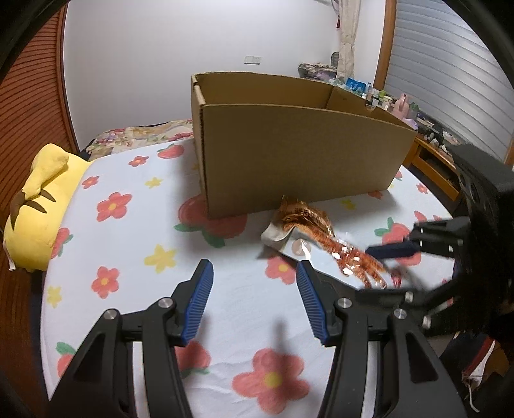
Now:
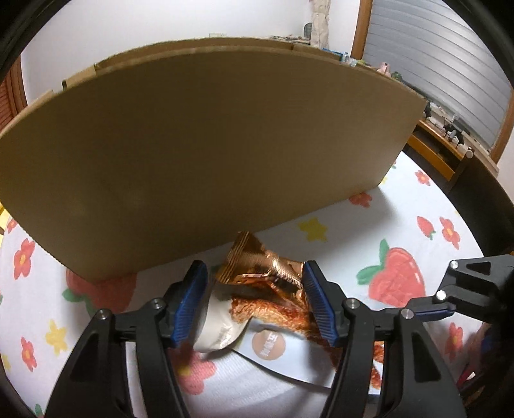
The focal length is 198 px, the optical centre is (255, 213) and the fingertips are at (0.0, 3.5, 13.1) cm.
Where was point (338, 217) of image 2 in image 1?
[361, 201]
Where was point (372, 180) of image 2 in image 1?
[382, 182]
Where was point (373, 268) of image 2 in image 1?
[383, 230]
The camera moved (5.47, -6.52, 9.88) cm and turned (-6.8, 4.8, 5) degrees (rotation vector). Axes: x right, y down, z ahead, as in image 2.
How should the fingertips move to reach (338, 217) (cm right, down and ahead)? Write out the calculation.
In image 1: (361, 201)
Lens distortion: too large to triangulate
Depth by eye ≈ 16.7 cm
Right of the camera ≈ 7.5 cm
Down from the camera ≈ 0.4 cm
From the fingertips = (right, down, depth) − fingertips = (7.5, 0.4, 16.7) − (0.0, 3.5, 13.1) = (7.5, -3.1, 3.6) cm
Would closing now pinch that exact spot? no
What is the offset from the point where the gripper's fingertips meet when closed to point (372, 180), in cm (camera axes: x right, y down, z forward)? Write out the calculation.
In image 1: (382, 182)
Lens distortion: too large to triangulate
Depth by eye ≈ 17.8 cm
Right of the camera ≈ 12.2 cm
Down from the camera ≈ -3.4 cm
From the fingertips = (right, down, depth) − fingertips = (12.2, -3.4, 17.8) − (0.0, 3.5, 13.1) = (12.2, -6.9, 4.7) cm
Would closing now pinch that exact spot? no
